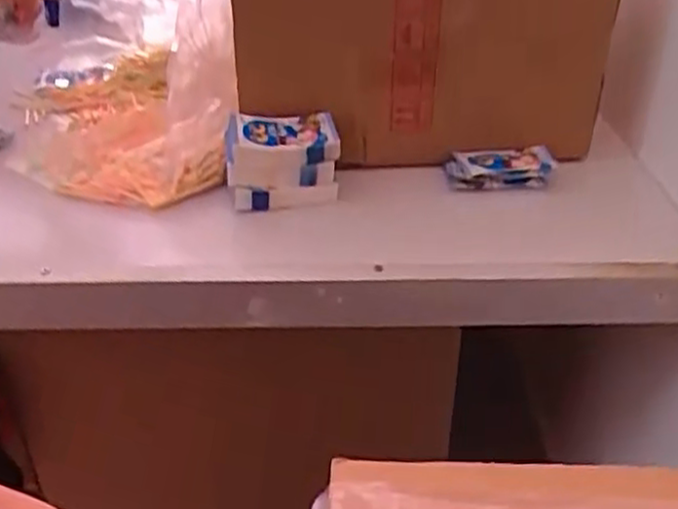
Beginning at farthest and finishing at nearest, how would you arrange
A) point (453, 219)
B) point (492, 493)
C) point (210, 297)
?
point (453, 219)
point (210, 297)
point (492, 493)

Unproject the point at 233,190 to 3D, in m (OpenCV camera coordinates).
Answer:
(-0.101, -0.061, 0.714)

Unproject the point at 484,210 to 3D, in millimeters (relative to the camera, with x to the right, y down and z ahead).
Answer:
(149, -45, 767)

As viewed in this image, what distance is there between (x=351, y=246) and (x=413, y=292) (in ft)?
0.223

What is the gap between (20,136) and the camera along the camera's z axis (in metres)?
0.844

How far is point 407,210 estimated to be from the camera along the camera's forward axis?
0.743 metres

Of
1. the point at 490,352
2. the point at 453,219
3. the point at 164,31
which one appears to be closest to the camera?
the point at 453,219

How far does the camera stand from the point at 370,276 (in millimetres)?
642

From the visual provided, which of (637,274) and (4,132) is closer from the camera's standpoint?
(637,274)

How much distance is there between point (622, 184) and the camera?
787 mm

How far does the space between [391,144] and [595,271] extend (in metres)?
0.270

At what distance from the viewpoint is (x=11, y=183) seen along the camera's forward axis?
0.783m

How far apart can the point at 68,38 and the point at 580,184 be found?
0.706 metres

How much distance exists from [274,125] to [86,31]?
418mm

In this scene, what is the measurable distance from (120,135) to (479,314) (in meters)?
0.425

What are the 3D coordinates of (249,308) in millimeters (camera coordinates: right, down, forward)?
(-77, 47, 649)

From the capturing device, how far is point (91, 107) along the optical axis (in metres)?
0.900

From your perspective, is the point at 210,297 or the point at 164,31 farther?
the point at 164,31

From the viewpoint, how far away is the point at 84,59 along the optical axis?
1.032 metres

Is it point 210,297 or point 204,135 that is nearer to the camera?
point 210,297

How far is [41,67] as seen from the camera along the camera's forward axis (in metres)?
1.007

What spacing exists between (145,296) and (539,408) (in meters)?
0.501

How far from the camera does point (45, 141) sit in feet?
2.721
